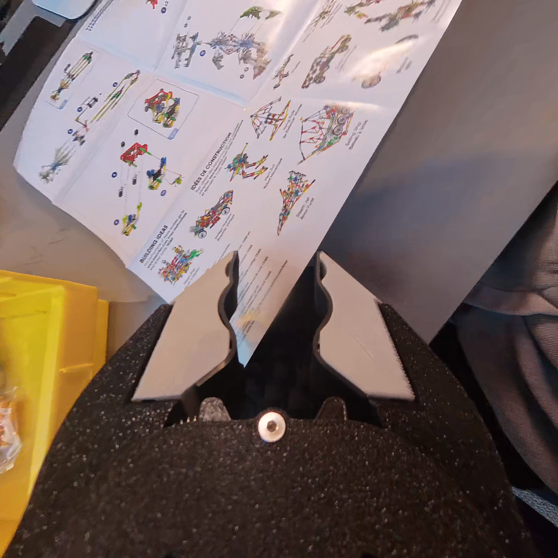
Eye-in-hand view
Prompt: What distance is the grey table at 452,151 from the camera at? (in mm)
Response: around 165 millimetres

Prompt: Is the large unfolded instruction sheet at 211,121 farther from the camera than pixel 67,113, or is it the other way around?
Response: pixel 67,113

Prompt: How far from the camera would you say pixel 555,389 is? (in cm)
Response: around 14.2 centimetres

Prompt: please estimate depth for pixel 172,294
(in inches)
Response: around 7.9 inches

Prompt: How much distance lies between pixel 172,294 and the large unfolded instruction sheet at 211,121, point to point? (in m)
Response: around 0.172 metres

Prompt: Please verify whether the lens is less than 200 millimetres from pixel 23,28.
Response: no

